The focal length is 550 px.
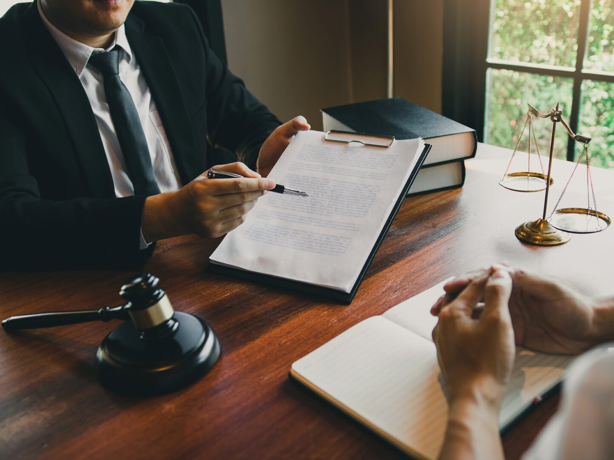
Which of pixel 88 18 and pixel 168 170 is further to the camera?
pixel 168 170

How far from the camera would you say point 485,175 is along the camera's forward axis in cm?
141

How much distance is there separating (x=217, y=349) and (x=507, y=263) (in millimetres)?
436

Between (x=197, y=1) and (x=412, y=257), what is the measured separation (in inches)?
74.5

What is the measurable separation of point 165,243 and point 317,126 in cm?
203

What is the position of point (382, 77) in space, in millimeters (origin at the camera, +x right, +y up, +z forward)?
(395, 802, 2903)

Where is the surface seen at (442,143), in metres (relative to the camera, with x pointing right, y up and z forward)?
(0.32, 0.20, 1.30)

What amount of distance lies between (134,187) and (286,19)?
1.64m

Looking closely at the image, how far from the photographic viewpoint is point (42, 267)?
1.10 m

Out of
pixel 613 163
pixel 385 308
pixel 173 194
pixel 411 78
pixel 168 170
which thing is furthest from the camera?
pixel 411 78

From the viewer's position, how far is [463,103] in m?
2.60

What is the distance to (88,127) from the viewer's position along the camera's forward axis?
1393 mm

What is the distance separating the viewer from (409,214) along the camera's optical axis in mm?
1241

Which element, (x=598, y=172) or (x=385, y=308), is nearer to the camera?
(x=385, y=308)

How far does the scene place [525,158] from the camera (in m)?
1.50

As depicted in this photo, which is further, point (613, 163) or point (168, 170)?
point (613, 163)

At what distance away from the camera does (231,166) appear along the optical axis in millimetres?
1034

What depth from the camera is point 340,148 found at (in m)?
1.15

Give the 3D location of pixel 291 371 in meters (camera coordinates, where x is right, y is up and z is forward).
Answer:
(-0.02, -0.19, 0.74)

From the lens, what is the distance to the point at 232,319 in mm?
885

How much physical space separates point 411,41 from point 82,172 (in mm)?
1839

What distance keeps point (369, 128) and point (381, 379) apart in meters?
0.77

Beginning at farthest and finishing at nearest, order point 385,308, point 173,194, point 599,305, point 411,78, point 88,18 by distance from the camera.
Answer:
point 411,78
point 88,18
point 173,194
point 385,308
point 599,305
